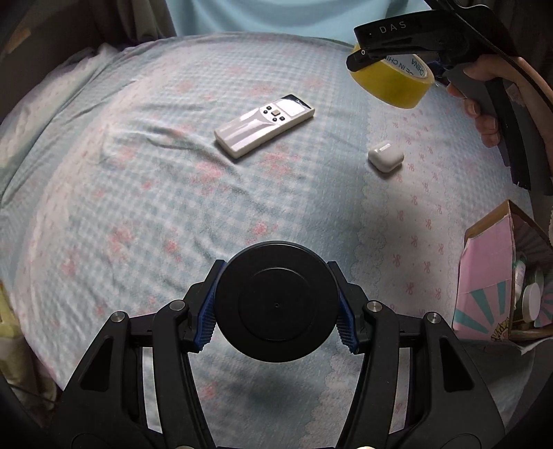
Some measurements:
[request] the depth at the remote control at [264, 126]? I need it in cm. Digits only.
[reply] 28.4
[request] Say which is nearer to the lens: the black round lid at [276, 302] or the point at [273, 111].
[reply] black round lid at [276, 302]
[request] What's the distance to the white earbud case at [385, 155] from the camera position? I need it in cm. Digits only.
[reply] 26.8
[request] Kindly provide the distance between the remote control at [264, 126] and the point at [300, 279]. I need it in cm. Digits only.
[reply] 25.5
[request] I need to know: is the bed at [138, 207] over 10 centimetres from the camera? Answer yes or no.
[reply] Yes
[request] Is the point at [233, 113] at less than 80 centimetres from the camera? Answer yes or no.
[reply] Yes
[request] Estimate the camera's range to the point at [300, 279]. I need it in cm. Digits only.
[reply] 7.7
